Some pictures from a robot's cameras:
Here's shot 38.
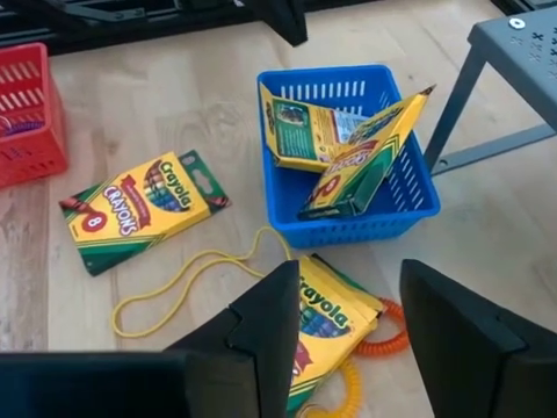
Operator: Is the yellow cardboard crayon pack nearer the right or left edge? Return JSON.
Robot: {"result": "left"}
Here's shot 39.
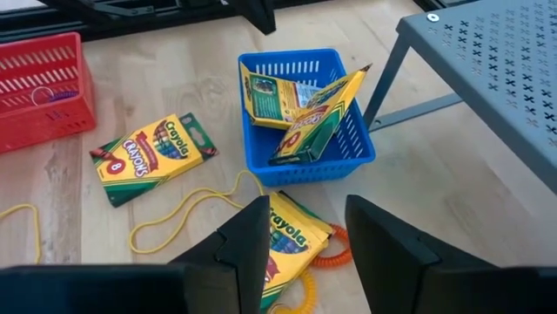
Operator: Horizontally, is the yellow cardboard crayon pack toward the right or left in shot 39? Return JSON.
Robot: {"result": "left"}
